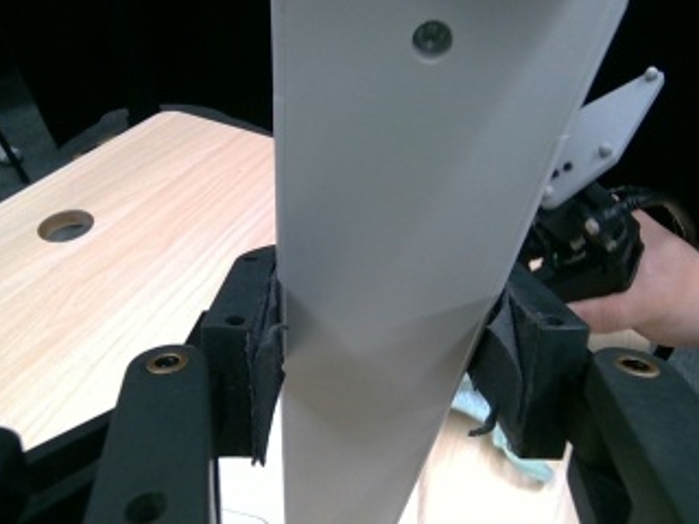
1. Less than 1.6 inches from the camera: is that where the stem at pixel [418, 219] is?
nope
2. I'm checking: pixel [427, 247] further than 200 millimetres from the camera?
nope
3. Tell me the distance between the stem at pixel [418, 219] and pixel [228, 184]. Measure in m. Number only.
0.464
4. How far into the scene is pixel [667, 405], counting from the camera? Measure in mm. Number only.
61
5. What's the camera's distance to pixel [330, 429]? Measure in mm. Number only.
119
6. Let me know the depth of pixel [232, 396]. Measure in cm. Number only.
7.4
